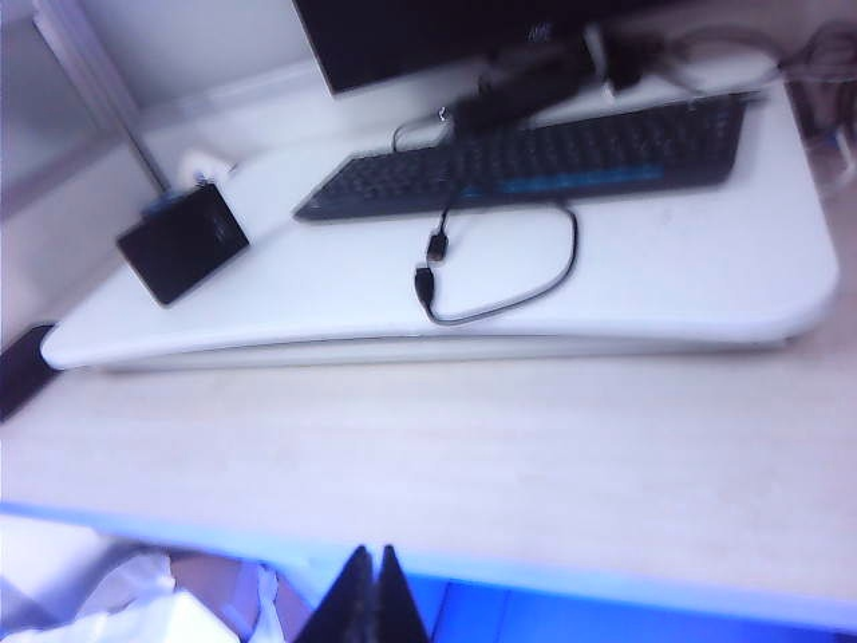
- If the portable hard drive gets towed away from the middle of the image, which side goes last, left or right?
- Right.
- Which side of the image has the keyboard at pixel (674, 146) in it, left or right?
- Right.
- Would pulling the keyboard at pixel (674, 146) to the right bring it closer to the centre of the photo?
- No.
